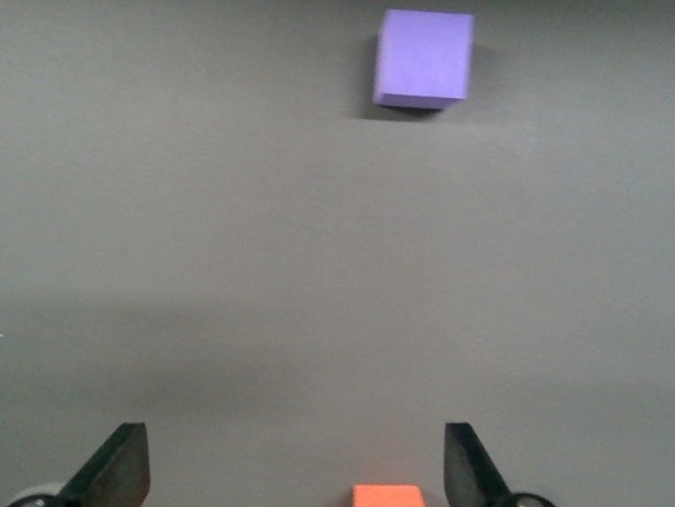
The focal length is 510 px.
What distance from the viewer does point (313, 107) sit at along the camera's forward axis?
1.435 feet

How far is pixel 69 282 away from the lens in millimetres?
452

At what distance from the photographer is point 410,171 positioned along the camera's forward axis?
0.447 m

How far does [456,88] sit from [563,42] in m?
0.129

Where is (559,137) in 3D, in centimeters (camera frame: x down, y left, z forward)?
(-10.0, -19.3, 44.6)

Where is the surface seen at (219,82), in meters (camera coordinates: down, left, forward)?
(-0.146, 0.101, 0.432)

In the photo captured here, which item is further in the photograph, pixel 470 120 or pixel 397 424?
pixel 397 424

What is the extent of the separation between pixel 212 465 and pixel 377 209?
0.955ft

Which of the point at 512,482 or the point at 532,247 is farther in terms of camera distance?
the point at 512,482

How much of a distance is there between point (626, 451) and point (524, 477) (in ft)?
0.328

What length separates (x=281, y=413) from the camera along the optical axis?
1.554 feet

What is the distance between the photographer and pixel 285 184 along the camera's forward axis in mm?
445

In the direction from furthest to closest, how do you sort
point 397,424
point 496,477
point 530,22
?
point 397,424 > point 530,22 > point 496,477

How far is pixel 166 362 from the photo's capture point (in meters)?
0.464

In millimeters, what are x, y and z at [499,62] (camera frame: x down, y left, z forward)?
(-163, -138, 436)

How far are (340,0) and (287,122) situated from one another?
0.109 m

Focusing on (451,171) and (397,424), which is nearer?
(451,171)

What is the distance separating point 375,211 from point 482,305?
131 mm

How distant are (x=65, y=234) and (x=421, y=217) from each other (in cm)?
32.0

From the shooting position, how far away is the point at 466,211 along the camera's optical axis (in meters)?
0.453

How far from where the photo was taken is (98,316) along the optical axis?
0.457 meters

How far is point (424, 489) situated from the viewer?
1.600ft

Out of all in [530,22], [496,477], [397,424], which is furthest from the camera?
[397,424]
